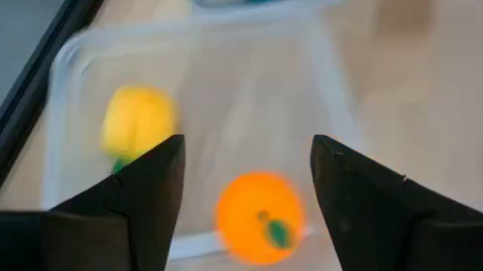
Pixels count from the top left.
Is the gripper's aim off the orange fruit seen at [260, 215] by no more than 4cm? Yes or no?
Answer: No.
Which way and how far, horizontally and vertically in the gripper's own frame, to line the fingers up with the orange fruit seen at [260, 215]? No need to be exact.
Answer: 1cm to the right, 7cm down.
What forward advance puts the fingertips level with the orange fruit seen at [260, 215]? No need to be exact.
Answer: 5cm.
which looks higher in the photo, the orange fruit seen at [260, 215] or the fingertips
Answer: The fingertips.
